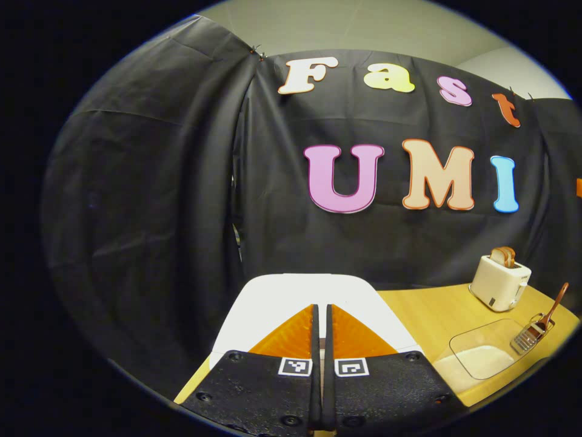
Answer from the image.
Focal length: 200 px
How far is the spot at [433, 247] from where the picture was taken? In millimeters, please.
601 millimeters
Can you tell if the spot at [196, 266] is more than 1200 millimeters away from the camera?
No
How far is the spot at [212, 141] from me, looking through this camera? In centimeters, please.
63.1 centimeters
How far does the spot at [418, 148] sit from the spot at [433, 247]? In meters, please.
0.445 meters
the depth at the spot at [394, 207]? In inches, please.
24.4 inches
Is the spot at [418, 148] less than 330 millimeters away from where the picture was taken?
No
